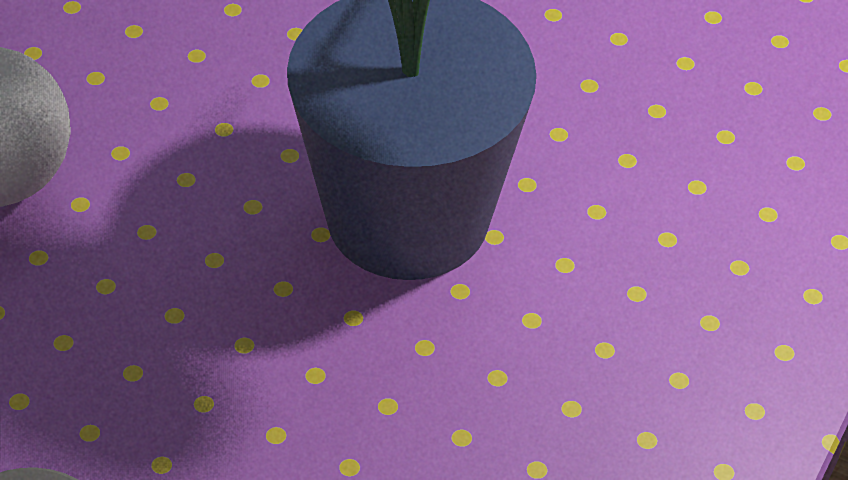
what depth is the spot at (365, 93) at
A. 92cm
B. 44cm
=> A
Range to the spot at (769, 4)?
A. 108cm
B. 208cm
=> A
How far back from the lens is the spot at (337, 167)?
A. 24cm
B. 59cm
C. 38cm
D. 92cm
=> D
How far into the scene is the spot at (473, 196), counting from the camera?
A. 159cm
B. 54cm
C. 271cm
D. 93cm
=> D
camera to the spot at (330, 112) distance pls
A. 19cm
B. 54cm
C. 32cm
D. 91cm
=> D
For the spot at (290, 10) and the spot at (343, 175), how much farther from the camera is the first?
A. 22cm
B. 15cm
C. 11cm
D. 32cm
=> B
The spot at (337, 167) from the spot at (365, 93), distance?
A. 7cm
B. 3cm
=> B
Determine the distance from the spot at (473, 196) to the spot at (769, 4).
A. 22cm
B. 15cm
=> A
